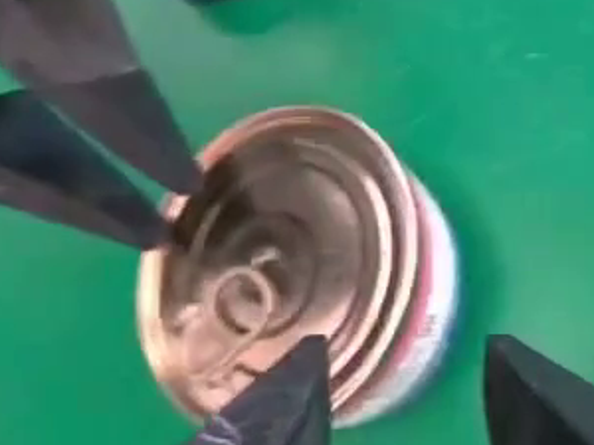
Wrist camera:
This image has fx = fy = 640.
1. Give me the range from the camera to the tin at <294, 264>. Use a full sentence.
Seen from the camera, the tin at <294, 264> lies at a depth of 0.164 m.
2. Give me the range from the camera to the point at <208, 303>. Use a full sentence.
Seen from the camera, the point at <208, 303> lies at a depth of 0.174 m.
3. Give me the range from the camera to the point at <161, 173>. Use a full sentence.
Seen from the camera, the point at <161, 173> lies at a depth of 0.168 m.
4. Give me the range from the camera to the point at <315, 374>. Use a full sentence.
Seen from the camera, the point at <315, 374> lies at a depth of 0.088 m.
5. Give me the range from the camera to the point at <244, 141>. Use a full sentence.
Seen from the camera, the point at <244, 141> lies at a depth of 0.176 m.
6. Give me the range from the camera to the point at <56, 374>. Use a full sentence.
Seen from the camera, the point at <56, 374> lies at a depth of 0.263 m.
7. Tell me the distance between the camera and the point at <232, 8>. Use a full sentence.
In camera coordinates, the point at <232, 8> has a depth of 0.265 m.
8. What's the camera's distance to the point at <272, 66>? Use a full sentence.
The camera is separated from the point at <272, 66> by 0.244 m.
